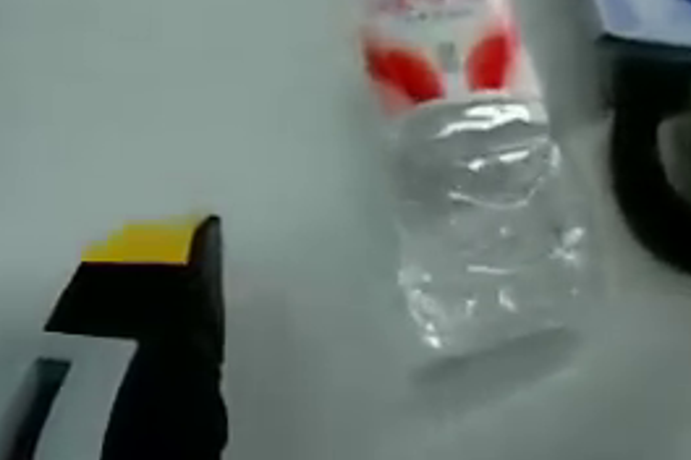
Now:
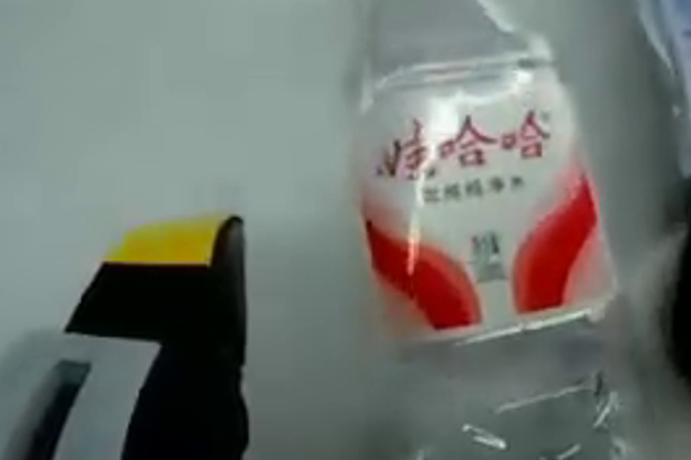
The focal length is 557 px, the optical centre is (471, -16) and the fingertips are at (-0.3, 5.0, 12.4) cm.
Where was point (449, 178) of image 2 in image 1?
[421, 10]
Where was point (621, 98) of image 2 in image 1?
[554, 15]
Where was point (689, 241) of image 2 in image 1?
[617, 119]
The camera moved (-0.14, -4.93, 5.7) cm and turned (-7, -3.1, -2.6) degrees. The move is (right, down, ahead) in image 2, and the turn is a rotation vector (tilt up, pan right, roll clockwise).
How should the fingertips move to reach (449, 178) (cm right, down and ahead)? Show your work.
Match in image 1: (421, 10)
Lens distortion: small
With the camera's turn undone = (421, 10) rotated by (7, 3.1, 2.6) degrees = (452, -60)
Shift in y = -60 - 178 = -238 px
Pixels from centre = -60 - (-16) = -44 px
Depth = (focal length × move down - pixels from centre × move ahead) / shift = (557 × (-4.93) - (-44) × 5.7) / (-238) = (-2746.01 - (-250.8)) / (-238) = -2495.21 / (-238) = 10.5 cm
Right of the camera = (x - centre x) × depth / focal length = (449 - 471) × 10.5 / 557 = -0.4 cm
Down from the camera = (y - centre y) × depth / focal length = (178 - (-16)) × 10.5 / 557 = 3.7 cm
From the fingertips = (right, down, depth) - fingertips = (-0.4, 3.7, 10.5) - (-0.3, 5.0, 12.4) = (-0.1, -1.3, -1.9) cm
Would closing now pinch that exact spot? maybe
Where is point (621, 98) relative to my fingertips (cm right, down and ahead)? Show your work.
Match in image 1: (554, 15)
Lens distortion: small
With the camera's turn undone = (554, 15) rotated by (7, 3.1, 2.6) degrees = (585, -49)
Shift in y = -49 - 98 = -147 px
Pixels from centre = -49 - (-16) = -33 px
Depth = (focal length × move down - pixels from centre × move ahead) / shift = (557 × (-4.93) - (-33) × 5.7) / (-147) = (-2746.01 - (-188.1)) / (-147) = -2557.91 / (-147) = 17.4 cm
Right of the camera ≈ 4.9 cm
Down from the camera ≈ 3.7 cm
From the fingertips = (right, down, depth) - fingertips = (4.9, 3.7, 17.4) - (-0.3, 5.0, 12.4) = (5.2, -1.3, 5.0) cm
Would closing now pinch that exact spot? no
